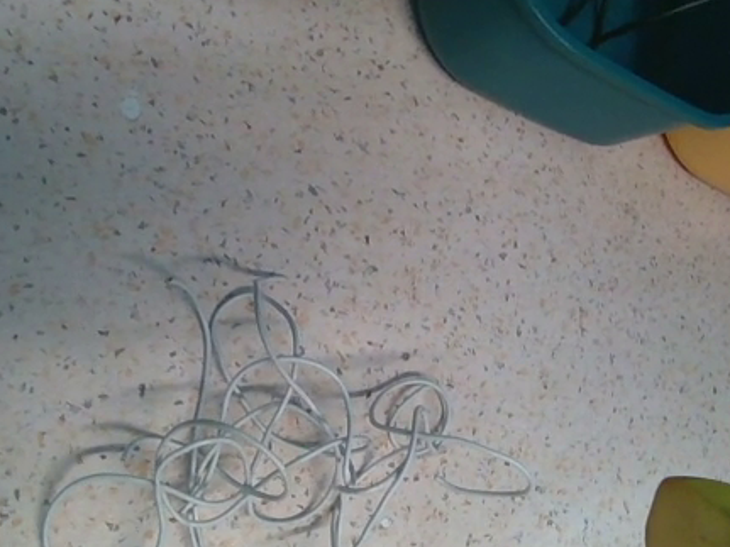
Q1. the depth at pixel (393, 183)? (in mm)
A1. 272

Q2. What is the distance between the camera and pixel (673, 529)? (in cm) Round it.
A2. 9

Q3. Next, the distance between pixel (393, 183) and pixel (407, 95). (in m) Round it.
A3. 0.04

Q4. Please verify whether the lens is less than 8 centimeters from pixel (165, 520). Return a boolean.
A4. False

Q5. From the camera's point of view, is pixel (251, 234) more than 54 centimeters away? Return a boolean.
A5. False

